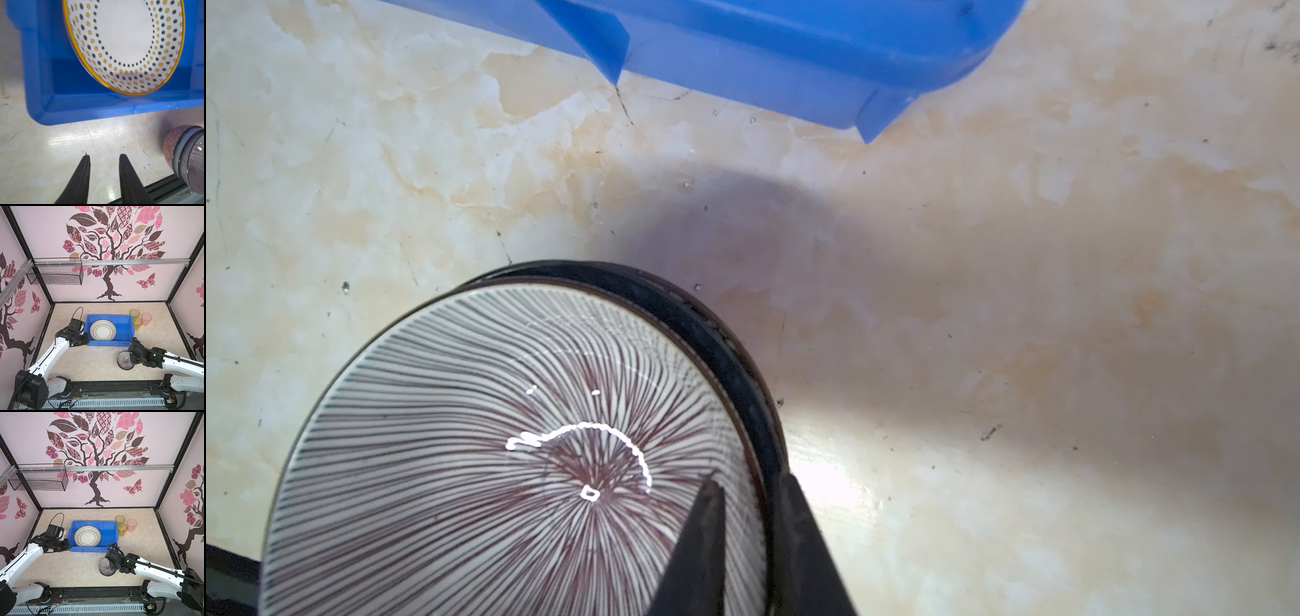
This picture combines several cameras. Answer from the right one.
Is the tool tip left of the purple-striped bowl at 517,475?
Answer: nope
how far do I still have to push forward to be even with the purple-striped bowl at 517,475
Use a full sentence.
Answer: The fingertips would draw level with the purple-striped bowl at 517,475 after a forward move of 0.03 meters.
